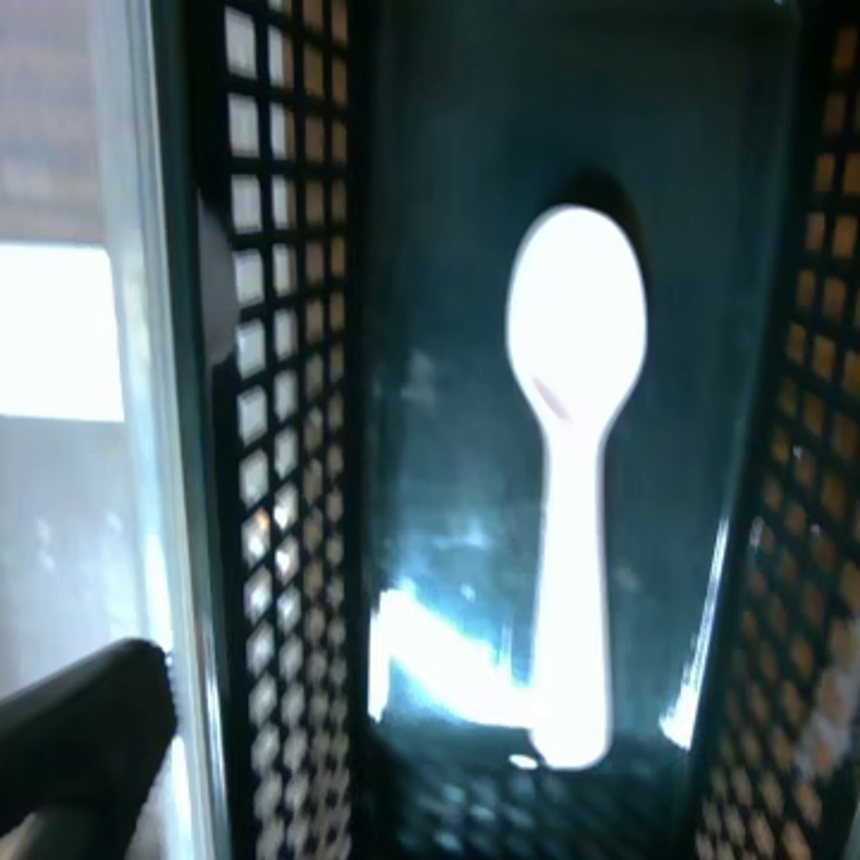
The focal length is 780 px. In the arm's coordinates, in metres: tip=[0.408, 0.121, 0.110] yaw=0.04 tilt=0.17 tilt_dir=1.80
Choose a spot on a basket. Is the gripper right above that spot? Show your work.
Basket: pixel (278, 359)
Where the gripper would land: (525, 446)
Offset right in the picture ≈ -0.046 m
Offset up in the picture ≈ 0.033 m
Picture right, in the arm's axes = (cos(yaw), sin(yaw)) = (cos(0.04), sin(0.04)) = (0.999, 0.040)
Picture up, in the arm's axes = (-sin(yaw), cos(yaw)) = (-0.040, 0.999)
Move = offset right · picture right + offset up · picture up = -0.046 · (0.999, 0.040) + 0.033 · (-0.040, 0.999) = (-0.047, 0.031) m
Goal = tip + move = (0.408, 0.121) + (-0.047, 0.031) = (0.361, 0.152) m
Length of the move = √((-0.047)² + 0.031²) = 0.056 m
Lined up (within 0.02 m)? 0.056 ≥ 0.02, so no
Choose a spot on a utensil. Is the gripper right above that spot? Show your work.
Utensil: pixel (574, 478)
Where the gripper would land: (525, 446)
Offset right in the picture ≈ 0.013 m
Offset up in the picture ≈ -0.009 m
Picture right, in the arm's axes = (cos(yaw), sin(yaw)) = (cos(0.04), sin(0.04)) = (0.999, 0.040)
Picture up, in the arm's axes = (-sin(yaw), cos(yaw)) = (-0.040, 0.999)
Move = offset right · picture right + offset up · picture up = 0.013 · (0.999, 0.040) + (-0.009) · (-0.040, 0.999) = (0.013, -0.008) m
Goal = tip + move = (0.408, 0.121) + (0.013, -0.008) = (0.421, 0.113) m
Length of the move = √(0.013² + (-0.008)²) = 0.015 m
Lined up (within 0.02 m)? 0.015 < 0.02, so yes
